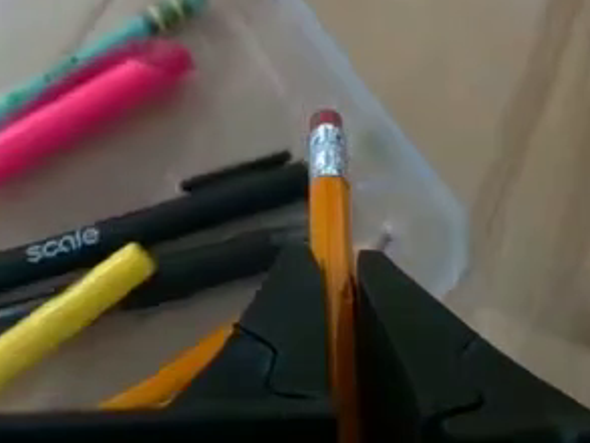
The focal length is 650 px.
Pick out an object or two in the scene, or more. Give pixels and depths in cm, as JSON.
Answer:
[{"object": "orange pencil", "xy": [329, 218], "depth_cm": 10.4}, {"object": "supply box", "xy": [329, 91], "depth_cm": 18.6}]

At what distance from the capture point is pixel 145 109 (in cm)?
18.4

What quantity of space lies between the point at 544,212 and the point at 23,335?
0.437ft

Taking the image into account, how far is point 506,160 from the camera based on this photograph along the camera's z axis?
178 millimetres

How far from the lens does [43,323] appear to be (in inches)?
5.94

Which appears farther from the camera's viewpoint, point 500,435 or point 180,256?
point 180,256

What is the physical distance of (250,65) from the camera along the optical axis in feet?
0.619

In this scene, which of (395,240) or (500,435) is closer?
(500,435)

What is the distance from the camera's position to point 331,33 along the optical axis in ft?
0.628

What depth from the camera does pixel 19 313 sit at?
0.158 metres

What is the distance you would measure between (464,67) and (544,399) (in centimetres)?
14.1

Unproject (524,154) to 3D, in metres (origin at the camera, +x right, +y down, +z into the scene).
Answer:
(0.063, -0.019, 0.178)

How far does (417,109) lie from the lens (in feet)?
0.600

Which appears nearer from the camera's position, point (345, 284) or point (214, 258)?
point (345, 284)

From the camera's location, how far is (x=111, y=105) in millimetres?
175

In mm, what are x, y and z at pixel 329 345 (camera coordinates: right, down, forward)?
(4, 14, 74)

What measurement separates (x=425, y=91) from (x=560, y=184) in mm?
45

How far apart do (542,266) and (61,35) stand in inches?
6.00
